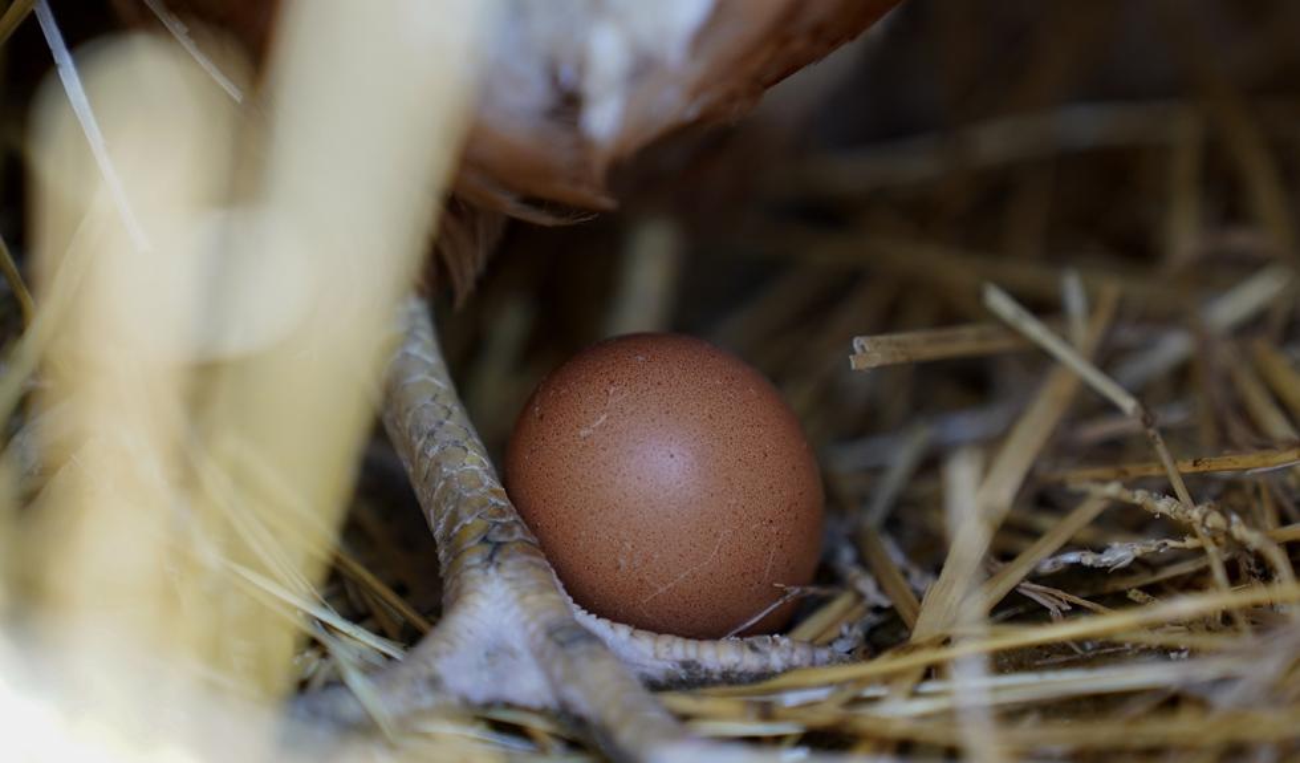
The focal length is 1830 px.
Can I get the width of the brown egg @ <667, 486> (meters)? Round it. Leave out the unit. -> 0.04
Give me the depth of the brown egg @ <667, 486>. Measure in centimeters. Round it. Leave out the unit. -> 24
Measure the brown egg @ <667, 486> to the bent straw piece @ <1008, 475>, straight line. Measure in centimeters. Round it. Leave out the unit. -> 6
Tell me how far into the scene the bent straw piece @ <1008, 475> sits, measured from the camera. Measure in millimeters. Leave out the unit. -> 276
